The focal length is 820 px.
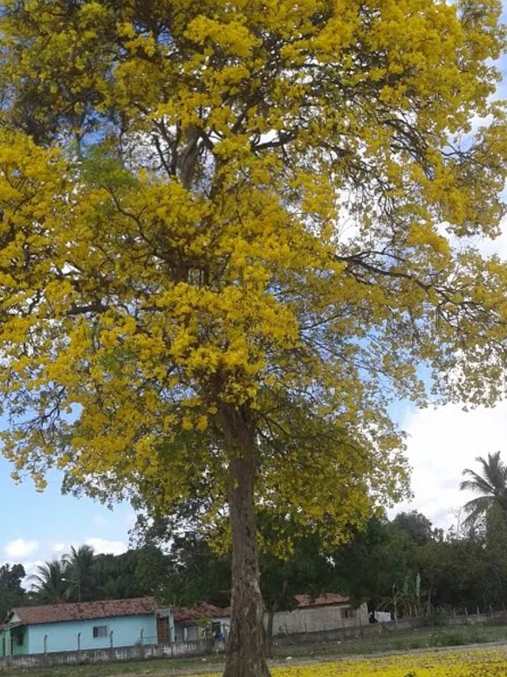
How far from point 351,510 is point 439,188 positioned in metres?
6.13

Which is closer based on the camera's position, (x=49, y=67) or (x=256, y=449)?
(x=49, y=67)

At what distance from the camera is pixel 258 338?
982 cm

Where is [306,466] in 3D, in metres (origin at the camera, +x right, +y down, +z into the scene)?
(0.90, 2.16, 13.86)

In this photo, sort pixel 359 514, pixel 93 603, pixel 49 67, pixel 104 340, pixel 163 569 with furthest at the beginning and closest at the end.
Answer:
pixel 93 603 → pixel 163 569 → pixel 359 514 → pixel 49 67 → pixel 104 340

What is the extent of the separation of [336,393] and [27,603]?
47.6 m

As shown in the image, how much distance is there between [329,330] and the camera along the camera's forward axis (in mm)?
13285

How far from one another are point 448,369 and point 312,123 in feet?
14.7

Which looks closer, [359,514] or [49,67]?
[49,67]

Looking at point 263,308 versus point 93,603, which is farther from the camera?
point 93,603

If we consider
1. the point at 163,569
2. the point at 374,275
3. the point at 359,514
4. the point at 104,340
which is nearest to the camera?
the point at 104,340

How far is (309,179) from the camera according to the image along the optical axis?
10.1 m

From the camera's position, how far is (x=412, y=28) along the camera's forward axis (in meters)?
10.6

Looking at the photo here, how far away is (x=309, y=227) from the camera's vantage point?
36.1ft

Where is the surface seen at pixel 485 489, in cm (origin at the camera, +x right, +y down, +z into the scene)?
(1379, 897, 4896)

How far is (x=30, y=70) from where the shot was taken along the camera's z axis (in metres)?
10.8

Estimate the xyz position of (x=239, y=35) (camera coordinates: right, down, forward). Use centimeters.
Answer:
(-17, -373, 1002)

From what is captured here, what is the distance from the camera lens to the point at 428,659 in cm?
1588

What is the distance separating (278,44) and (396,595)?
38318 millimetres

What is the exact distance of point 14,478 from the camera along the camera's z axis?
1080 cm

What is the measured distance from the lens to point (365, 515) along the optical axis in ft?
49.0

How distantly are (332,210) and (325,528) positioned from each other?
735 cm

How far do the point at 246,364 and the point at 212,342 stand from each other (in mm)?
566
